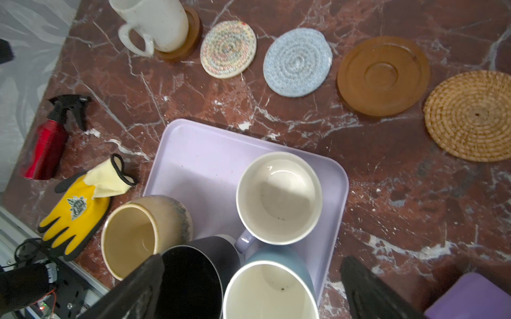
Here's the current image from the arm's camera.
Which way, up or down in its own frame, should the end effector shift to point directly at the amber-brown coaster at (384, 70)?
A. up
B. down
A.
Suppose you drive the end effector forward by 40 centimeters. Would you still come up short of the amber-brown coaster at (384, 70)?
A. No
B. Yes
A.
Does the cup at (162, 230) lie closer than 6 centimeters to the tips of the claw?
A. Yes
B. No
B.
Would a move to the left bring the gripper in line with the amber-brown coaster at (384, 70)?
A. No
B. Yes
A.
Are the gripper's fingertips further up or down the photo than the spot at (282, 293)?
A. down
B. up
B.
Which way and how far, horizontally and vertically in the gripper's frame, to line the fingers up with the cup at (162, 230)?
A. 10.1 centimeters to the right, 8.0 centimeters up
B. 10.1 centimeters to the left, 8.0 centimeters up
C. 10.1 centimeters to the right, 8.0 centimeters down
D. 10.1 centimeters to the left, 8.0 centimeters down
D.
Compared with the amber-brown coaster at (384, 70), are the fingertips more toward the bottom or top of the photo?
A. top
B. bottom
B.
